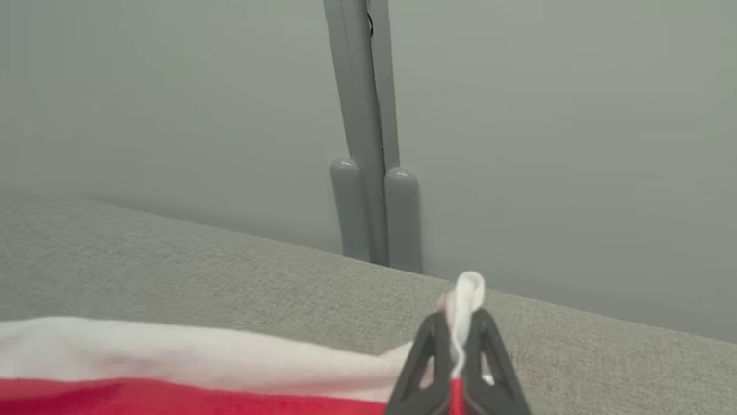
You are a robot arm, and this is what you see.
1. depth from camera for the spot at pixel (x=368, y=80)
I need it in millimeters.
Around 550 millimeters
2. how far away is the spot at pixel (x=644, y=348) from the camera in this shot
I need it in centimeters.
Around 19.1 centimeters
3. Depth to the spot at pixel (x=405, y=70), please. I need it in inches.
Around 20.2 inches
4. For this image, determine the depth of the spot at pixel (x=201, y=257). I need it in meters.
Around 0.270 meters
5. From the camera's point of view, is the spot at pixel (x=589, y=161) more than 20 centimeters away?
Yes
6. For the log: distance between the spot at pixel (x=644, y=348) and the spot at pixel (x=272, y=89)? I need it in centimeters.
Around 50.6 centimeters
